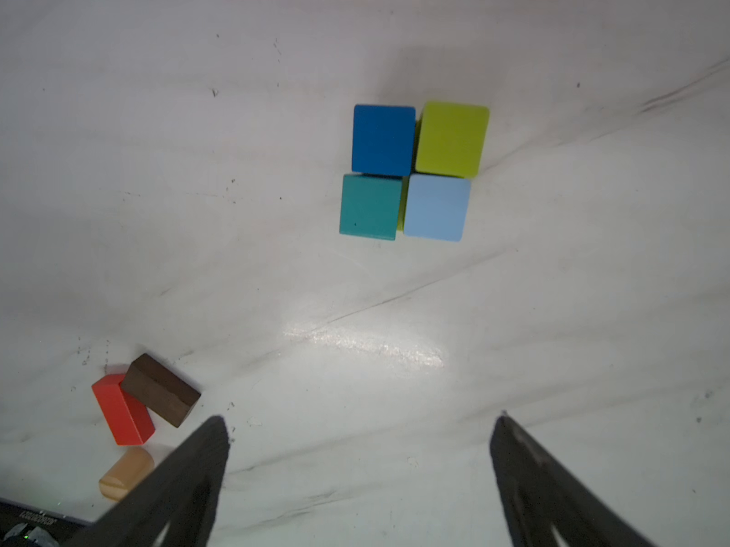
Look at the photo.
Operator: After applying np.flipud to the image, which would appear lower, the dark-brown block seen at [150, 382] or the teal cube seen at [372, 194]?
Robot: the teal cube
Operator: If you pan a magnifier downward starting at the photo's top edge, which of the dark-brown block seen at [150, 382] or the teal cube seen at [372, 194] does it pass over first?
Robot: the teal cube
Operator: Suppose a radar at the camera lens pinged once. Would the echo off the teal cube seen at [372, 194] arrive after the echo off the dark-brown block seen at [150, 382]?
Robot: no
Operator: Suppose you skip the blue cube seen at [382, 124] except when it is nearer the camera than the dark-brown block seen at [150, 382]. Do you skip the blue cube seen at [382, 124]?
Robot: no
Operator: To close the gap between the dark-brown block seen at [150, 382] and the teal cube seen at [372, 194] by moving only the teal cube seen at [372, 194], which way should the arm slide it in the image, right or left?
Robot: left
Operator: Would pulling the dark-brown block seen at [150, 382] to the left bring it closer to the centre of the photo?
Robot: no
